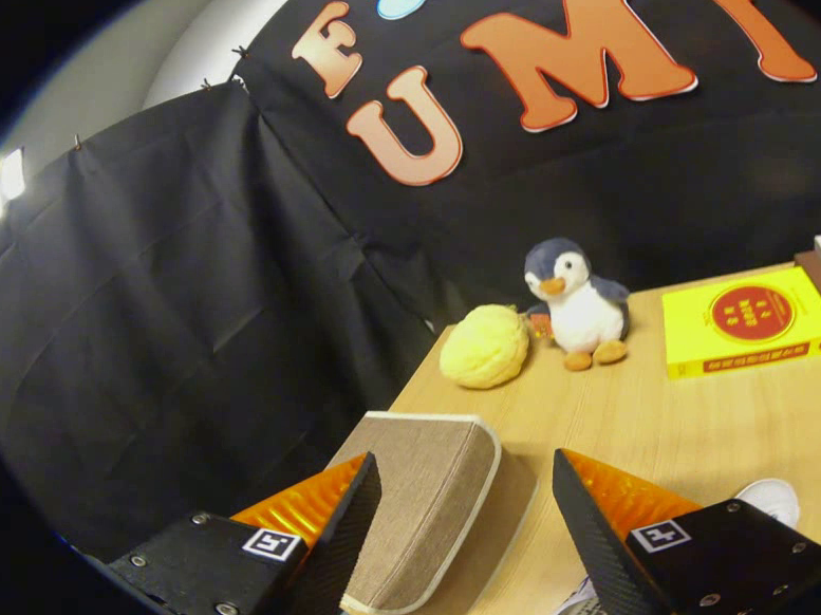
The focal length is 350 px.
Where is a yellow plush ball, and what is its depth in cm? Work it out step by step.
Position in the image: (484, 346)
Edge pixels: (442, 347), (529, 347)
Size in the image = 529 - 442 = 87 px
True size: about 15.5 cm
Depth = focal length * true size / size in the image = 350 * 15.5 / 87 = 62.4 cm
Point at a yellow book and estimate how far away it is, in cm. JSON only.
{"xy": [748, 320], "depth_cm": 37.1}
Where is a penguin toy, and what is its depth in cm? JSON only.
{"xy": [576, 304], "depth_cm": 51.9}
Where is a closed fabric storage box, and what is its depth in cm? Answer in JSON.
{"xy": [428, 509], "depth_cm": 25.0}
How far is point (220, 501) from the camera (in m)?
0.644
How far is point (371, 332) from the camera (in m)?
1.100
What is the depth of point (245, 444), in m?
0.760
